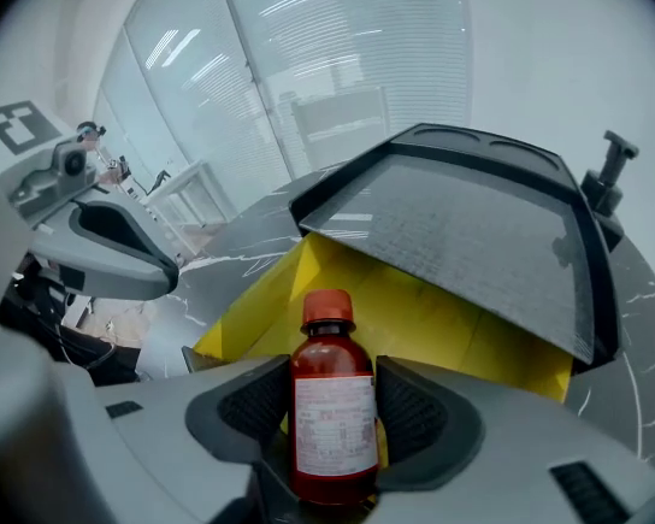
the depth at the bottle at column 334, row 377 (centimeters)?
Looks like 7.4 cm.
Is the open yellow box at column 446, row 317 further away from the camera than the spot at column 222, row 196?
no
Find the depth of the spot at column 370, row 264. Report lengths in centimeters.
Roughly 16.4 cm.
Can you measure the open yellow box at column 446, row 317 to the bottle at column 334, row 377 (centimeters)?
Roughly 9.4 cm in a straight line.
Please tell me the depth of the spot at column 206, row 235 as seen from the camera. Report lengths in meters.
It's roughly 1.907 m from the lens.
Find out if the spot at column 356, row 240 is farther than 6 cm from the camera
yes
